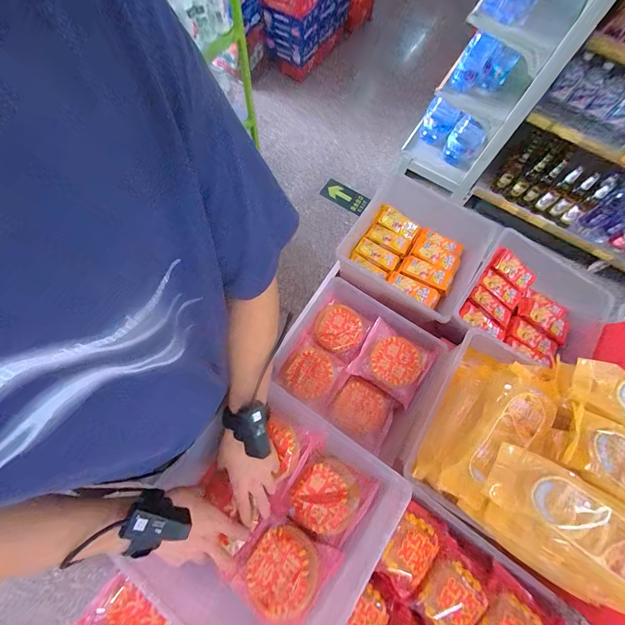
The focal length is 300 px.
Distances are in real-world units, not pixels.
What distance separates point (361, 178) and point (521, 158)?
0.81 m

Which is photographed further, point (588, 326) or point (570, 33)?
point (570, 33)

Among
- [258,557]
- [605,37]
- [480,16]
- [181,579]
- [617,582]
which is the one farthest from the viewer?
[480,16]

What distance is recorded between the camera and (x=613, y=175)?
4.206 feet

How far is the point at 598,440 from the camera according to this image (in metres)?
0.38

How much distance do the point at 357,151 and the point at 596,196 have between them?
1232 mm

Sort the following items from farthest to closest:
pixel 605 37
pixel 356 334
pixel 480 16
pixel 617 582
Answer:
pixel 480 16 → pixel 605 37 → pixel 356 334 → pixel 617 582

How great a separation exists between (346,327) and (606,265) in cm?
172.5

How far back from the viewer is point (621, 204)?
4.440ft

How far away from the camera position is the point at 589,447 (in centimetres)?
37.7

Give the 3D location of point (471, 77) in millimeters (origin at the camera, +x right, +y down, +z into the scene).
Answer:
(689, -1022, 1298)

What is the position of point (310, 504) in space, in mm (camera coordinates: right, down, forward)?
(-4, 310, 483)

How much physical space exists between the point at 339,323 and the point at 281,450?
29.3 centimetres

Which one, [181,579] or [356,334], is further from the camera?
[356,334]

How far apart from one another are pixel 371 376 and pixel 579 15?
1.35 meters

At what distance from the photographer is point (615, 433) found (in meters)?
0.37

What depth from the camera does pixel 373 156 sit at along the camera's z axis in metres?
1.85

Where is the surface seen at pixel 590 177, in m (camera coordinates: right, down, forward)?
(1.236, -0.601, 1.328)

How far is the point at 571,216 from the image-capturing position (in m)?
1.49

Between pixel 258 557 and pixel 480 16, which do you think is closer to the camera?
pixel 258 557

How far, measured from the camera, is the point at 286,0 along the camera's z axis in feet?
5.69

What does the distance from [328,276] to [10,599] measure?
5.410ft

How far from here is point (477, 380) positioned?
489 millimetres
